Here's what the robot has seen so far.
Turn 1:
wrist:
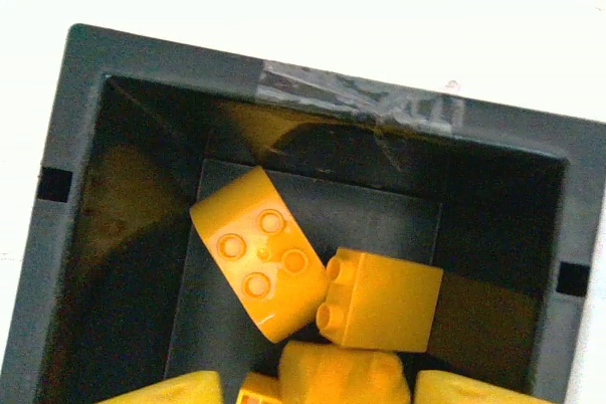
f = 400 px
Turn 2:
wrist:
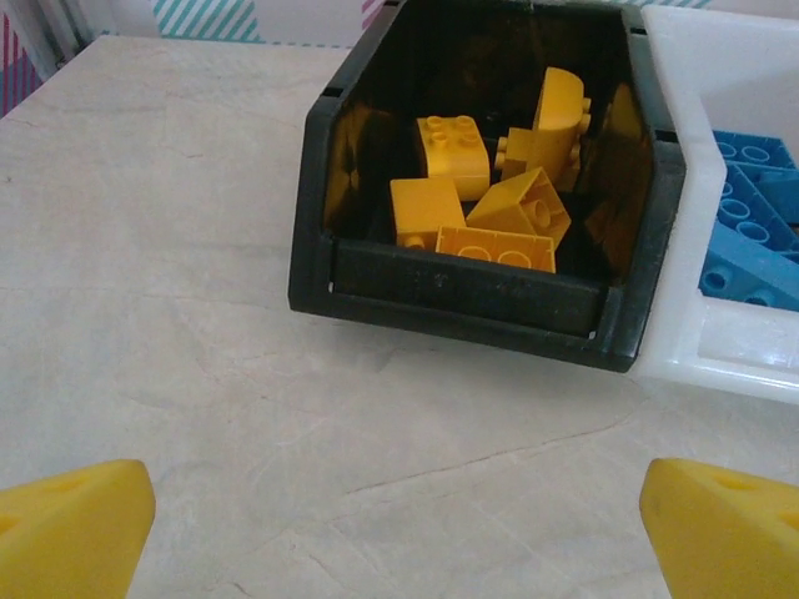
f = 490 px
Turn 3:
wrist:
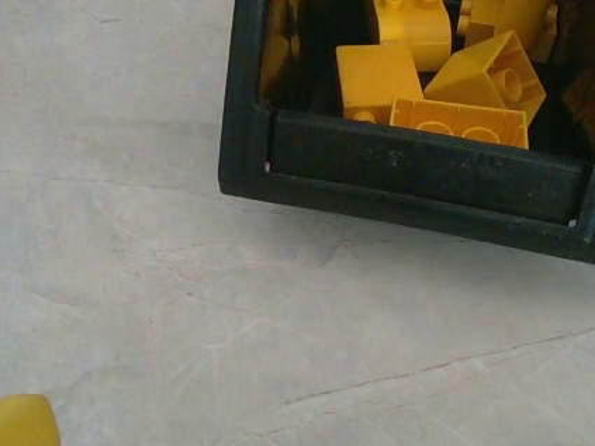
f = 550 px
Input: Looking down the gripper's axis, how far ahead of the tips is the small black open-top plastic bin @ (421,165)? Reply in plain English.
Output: For the fingertips to be even with the small black open-top plastic bin @ (421,165), the arm must advance 83 millimeters.
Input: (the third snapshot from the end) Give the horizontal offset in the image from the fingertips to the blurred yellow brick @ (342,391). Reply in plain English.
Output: The left-right offset of the blurred yellow brick @ (342,391) with respect to the end effector is 7 millimeters right.
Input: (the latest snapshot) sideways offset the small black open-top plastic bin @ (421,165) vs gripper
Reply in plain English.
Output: In the left-right direction, the small black open-top plastic bin @ (421,165) is displaced from the claw by 27 millimeters right.
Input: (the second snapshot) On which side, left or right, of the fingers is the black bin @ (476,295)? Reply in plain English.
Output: With respect to the fingers, the black bin @ (476,295) is located on the right.
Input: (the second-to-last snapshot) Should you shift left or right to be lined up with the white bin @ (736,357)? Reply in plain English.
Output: To line up with the white bin @ (736,357), the gripper must shift right.
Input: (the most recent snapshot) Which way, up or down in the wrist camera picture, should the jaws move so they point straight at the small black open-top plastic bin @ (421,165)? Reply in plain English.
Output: In image space, the end effector points at the small black open-top plastic bin @ (421,165) after moving up.
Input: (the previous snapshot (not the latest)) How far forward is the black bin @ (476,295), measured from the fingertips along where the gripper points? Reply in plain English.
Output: Counting only the direction the gripper points, the black bin @ (476,295) is ahead of the jaw tips by 83 millimeters.
